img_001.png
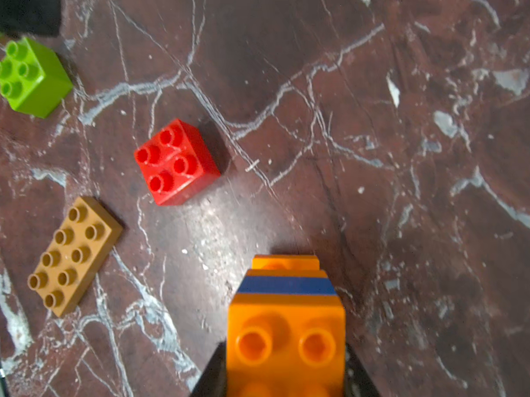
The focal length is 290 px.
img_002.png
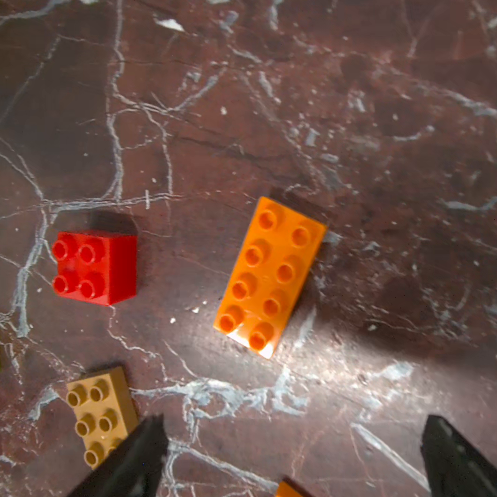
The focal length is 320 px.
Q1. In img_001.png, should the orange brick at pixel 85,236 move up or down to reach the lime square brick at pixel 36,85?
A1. up

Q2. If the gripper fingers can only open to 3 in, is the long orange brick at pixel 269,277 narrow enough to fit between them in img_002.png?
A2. yep

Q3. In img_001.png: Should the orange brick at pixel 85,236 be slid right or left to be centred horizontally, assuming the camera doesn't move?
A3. right

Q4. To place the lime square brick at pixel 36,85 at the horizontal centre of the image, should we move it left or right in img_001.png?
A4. right

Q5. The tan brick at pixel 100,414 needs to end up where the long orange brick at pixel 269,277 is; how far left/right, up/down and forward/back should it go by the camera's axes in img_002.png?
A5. right 3.8 in; up 2.9 in; back 1.3 in

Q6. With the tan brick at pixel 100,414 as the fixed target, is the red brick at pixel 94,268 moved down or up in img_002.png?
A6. down

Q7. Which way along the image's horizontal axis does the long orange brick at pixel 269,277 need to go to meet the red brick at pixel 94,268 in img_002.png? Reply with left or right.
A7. left

